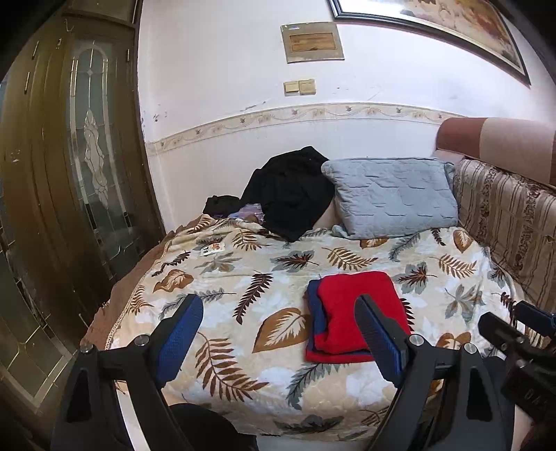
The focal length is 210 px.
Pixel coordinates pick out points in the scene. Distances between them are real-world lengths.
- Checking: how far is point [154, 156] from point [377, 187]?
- about 136.2 centimeters
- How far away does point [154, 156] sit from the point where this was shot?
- about 121.0 centimeters
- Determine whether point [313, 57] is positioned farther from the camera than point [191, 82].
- no
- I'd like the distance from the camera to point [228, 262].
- about 72.4 centimeters
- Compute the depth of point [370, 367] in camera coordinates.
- about 31.3 centimeters
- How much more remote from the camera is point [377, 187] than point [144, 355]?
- about 69.6 centimeters
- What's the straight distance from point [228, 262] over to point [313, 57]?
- about 115.2 centimeters
